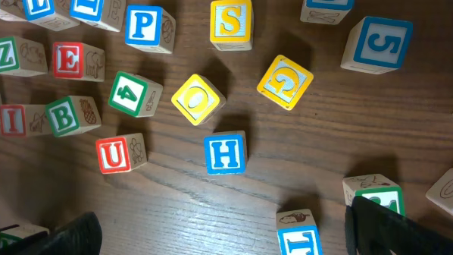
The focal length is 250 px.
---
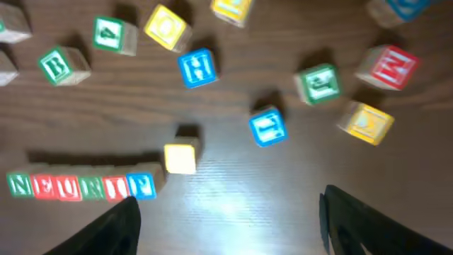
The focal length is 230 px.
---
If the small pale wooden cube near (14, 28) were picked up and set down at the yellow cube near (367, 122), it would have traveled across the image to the right.
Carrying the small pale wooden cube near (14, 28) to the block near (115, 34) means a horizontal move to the right in the frame.
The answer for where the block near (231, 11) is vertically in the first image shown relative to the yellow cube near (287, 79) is up.
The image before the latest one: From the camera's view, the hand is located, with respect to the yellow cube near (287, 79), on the left.
